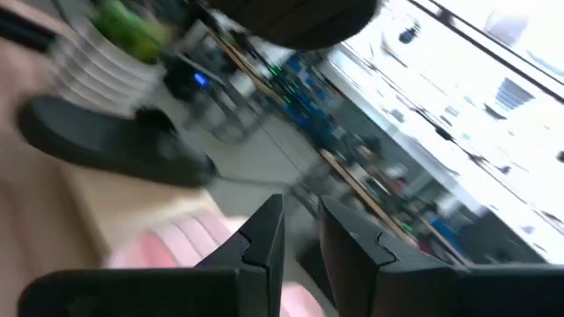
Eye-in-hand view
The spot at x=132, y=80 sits 0.420 m from the camera.
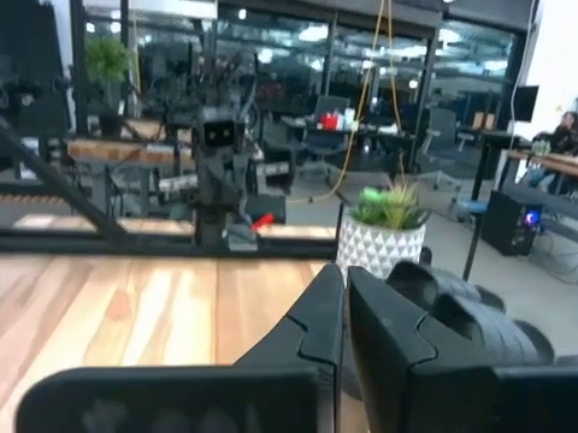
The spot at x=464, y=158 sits 4.638 m from the camera.
